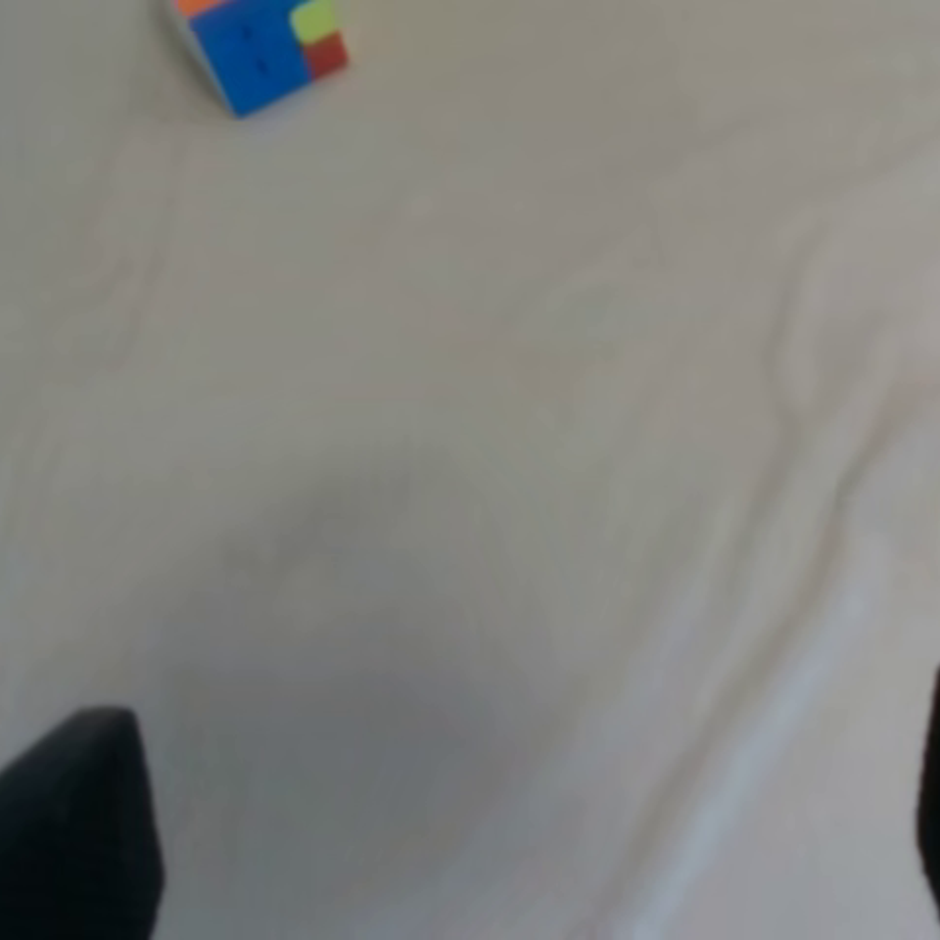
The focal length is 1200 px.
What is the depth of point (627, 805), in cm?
35.8
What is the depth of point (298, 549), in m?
0.405
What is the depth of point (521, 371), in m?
0.431
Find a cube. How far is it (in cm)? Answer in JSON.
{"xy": [259, 44], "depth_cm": 47.6}
